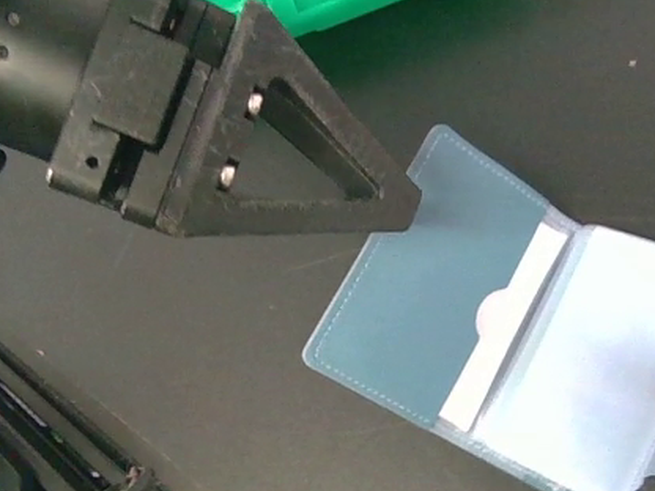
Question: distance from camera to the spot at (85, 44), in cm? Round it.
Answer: 18

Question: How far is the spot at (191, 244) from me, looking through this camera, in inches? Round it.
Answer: 14

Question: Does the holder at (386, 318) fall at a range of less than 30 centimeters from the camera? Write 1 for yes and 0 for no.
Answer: 1

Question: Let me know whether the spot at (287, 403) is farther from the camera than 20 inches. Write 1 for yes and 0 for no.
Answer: 0

